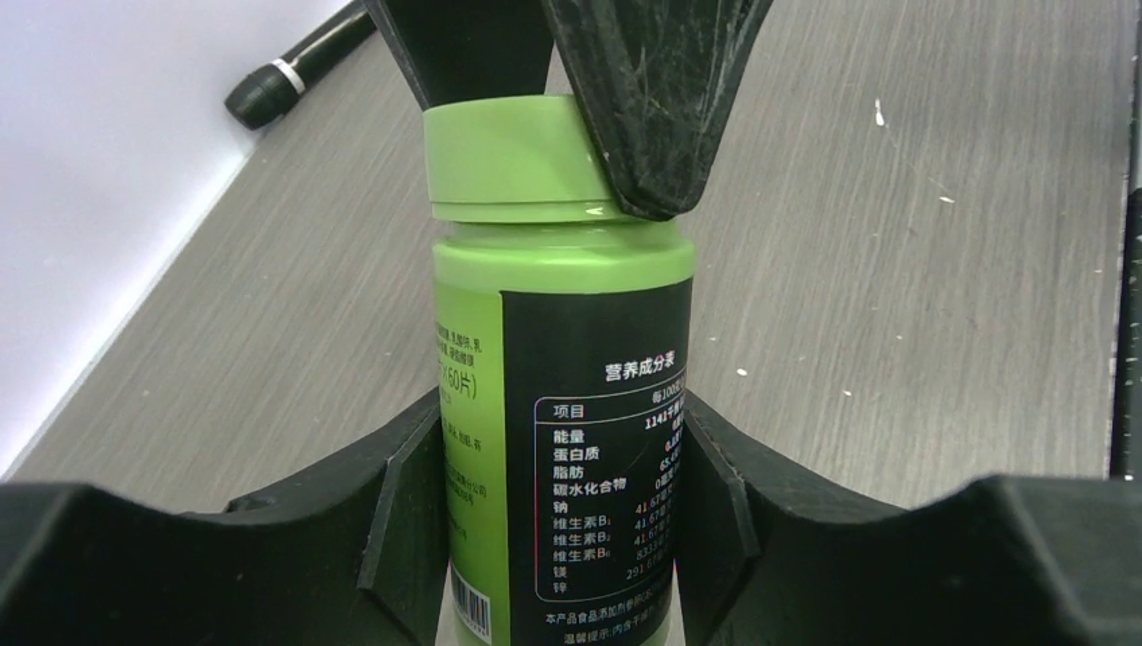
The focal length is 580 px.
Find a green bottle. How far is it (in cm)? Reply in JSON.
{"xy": [564, 275], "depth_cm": 8.7}
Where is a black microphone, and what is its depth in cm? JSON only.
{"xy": [267, 93], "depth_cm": 56.9}
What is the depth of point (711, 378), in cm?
37.1
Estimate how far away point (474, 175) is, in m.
0.09
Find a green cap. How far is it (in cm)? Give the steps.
Position in the image: (509, 148)
Opposite edges: (524, 97), (528, 222)
Size in the image = √((528 − 524)² + (222 − 97)²) = 125 px
Real size ≈ 1.8 cm
Depth = focal length × real size ÷ size in the image = 580 × 1.8 ÷ 125 = 8.4 cm
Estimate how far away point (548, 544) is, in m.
0.10
